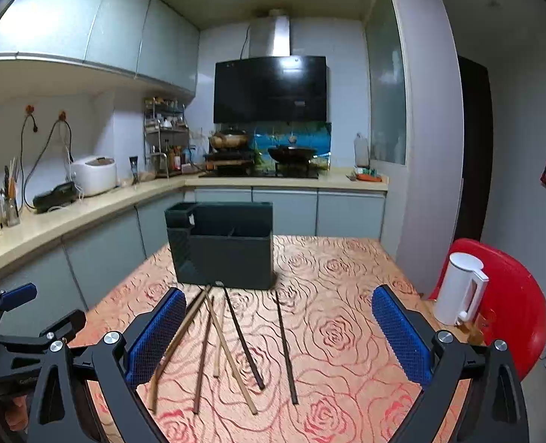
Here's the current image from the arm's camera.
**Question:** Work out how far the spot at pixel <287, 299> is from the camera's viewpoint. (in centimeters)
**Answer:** 41.6 cm

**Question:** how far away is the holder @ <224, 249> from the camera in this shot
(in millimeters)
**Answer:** 423 mm

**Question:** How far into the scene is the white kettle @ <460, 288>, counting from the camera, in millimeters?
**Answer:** 519 mm

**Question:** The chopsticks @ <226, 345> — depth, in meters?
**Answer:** 0.303 m

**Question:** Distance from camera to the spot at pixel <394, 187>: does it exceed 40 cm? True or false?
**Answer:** true

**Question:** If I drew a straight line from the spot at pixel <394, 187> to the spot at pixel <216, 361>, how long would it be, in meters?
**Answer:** 1.091 m

